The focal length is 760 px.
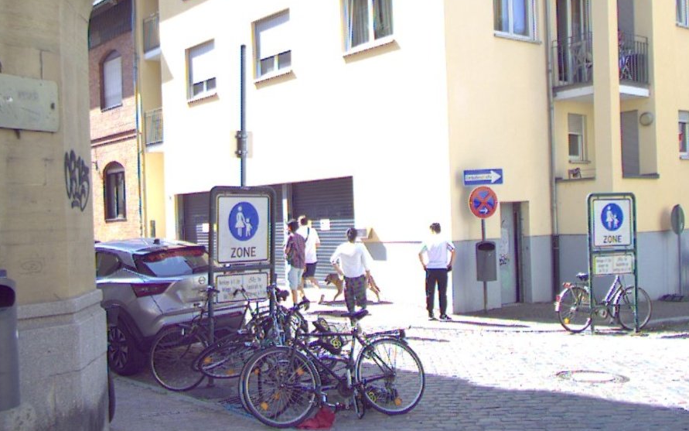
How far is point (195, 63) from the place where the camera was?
2084 centimetres

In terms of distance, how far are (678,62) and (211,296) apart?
525 inches

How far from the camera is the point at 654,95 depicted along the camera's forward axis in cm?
1708

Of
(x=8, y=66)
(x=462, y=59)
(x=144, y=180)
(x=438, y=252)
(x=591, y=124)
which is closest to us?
(x=8, y=66)

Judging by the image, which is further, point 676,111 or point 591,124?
point 676,111

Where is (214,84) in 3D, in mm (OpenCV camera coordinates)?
(-3463, -3315, 19902)

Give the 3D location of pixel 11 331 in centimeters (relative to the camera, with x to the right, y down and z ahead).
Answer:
(-210, 70, 458)

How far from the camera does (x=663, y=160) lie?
1727 cm

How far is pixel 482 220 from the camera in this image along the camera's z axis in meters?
15.1

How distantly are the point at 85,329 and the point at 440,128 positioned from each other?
10275mm

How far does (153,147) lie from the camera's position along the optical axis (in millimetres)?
23409

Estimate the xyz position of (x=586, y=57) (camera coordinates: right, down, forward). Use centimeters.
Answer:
(474, -302, 1596)

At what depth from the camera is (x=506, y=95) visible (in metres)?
15.8

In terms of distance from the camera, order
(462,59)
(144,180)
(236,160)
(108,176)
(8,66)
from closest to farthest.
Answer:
(8,66), (462,59), (236,160), (144,180), (108,176)

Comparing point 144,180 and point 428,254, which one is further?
point 144,180

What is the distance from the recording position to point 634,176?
647 inches

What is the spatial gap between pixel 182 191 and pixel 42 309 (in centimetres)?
1731

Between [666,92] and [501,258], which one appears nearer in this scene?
[501,258]

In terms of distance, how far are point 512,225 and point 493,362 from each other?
7.72 m

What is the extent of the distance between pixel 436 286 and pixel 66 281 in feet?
31.0

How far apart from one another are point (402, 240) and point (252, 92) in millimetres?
5891

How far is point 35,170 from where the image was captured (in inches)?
190

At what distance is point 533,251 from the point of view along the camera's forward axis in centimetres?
1631
